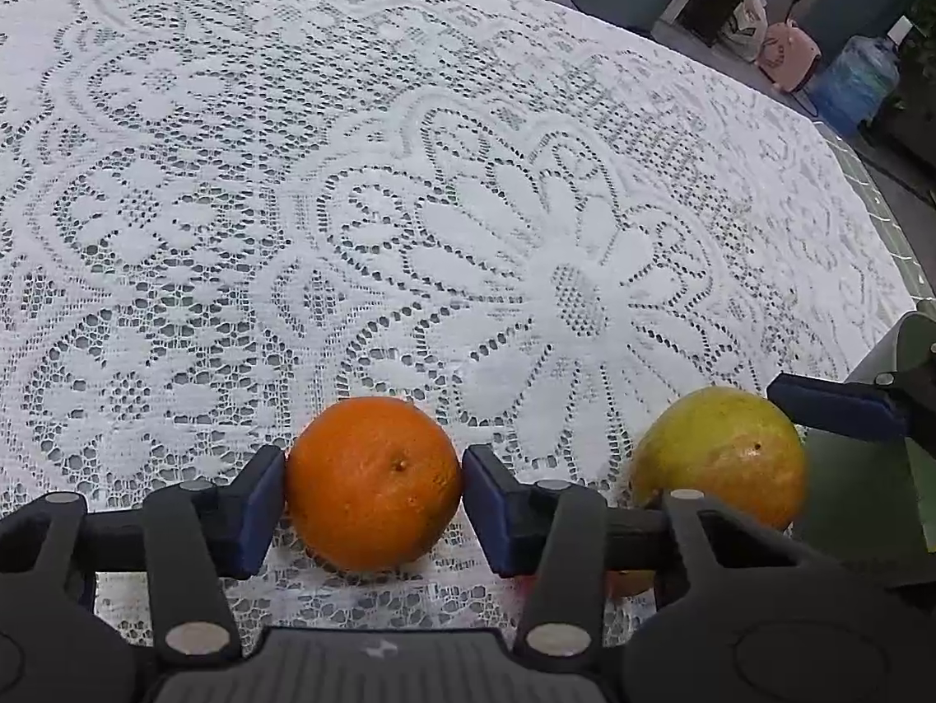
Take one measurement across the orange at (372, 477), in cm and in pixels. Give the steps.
Physical span ~ 4.4 cm
Opposite edges: (370, 397), (376, 574)
Apparent span = sqrt((376 - 370)**2 + (574 - 397)**2) = 177 px
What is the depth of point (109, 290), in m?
0.187
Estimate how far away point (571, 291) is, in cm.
25.1
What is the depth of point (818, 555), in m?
0.066
